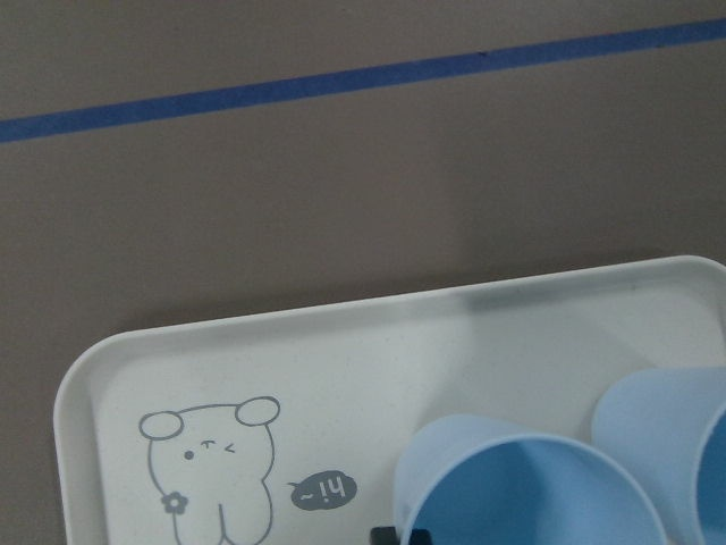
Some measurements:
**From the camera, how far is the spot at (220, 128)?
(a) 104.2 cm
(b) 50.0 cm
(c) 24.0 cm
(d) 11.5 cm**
(c)

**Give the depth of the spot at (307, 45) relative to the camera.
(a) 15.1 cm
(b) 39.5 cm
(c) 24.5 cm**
(c)

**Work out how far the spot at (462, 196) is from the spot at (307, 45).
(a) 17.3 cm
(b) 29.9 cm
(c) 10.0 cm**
(c)

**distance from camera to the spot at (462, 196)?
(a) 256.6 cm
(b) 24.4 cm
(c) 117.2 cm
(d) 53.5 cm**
(b)

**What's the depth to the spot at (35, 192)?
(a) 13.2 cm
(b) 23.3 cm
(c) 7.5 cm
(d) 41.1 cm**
(b)

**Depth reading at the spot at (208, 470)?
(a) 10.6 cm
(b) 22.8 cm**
(b)

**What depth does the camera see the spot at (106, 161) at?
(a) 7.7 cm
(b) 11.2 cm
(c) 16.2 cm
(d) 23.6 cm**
(d)

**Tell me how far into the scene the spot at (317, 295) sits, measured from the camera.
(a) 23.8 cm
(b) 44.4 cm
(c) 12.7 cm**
(a)

